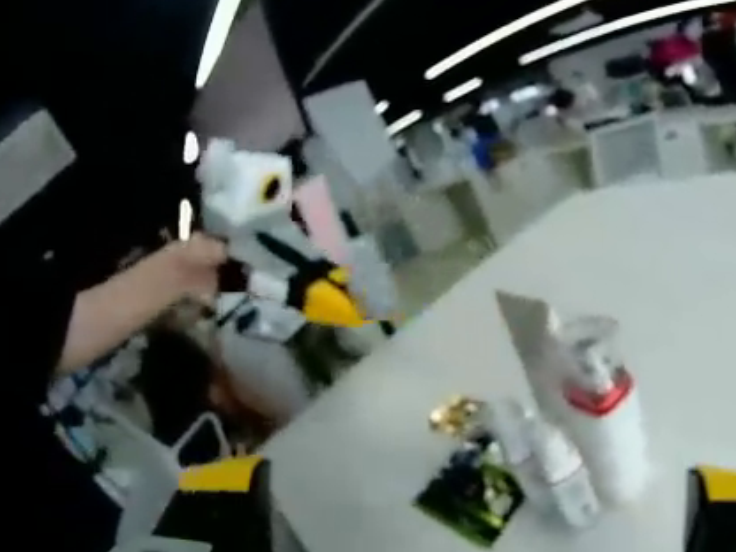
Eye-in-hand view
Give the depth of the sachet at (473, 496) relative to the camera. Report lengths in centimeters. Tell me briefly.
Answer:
The sachet at (473, 496) is at a depth of 30.5 centimeters.
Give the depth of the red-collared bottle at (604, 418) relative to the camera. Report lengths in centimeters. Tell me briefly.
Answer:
The red-collared bottle at (604, 418) is at a depth of 17.8 centimeters.
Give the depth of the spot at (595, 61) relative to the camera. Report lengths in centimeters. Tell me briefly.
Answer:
The spot at (595, 61) is at a depth of 362.0 centimeters.
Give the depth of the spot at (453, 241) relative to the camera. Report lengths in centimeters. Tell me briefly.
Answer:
The spot at (453, 241) is at a depth of 386.4 centimeters.
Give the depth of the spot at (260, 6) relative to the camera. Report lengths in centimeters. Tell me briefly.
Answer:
The spot at (260, 6) is at a depth of 59.3 centimeters.
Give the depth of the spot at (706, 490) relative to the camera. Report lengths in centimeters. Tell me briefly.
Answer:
The spot at (706, 490) is at a depth of 5.1 centimeters.
